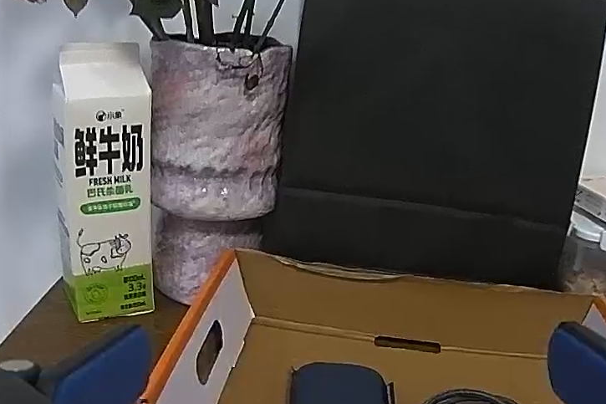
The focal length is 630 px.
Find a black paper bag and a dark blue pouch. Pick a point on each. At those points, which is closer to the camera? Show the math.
Black paper bag: at (435, 120), depth ≈ 51.0 cm
Dark blue pouch: at (341, 391), depth ≈ 41.9 cm
Depths: 41.9 < 51.0
Closer: dark blue pouch
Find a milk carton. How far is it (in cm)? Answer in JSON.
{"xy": [102, 186], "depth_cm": 47.6}
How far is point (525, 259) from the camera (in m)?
0.532
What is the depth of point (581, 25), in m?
0.474
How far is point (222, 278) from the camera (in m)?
0.484
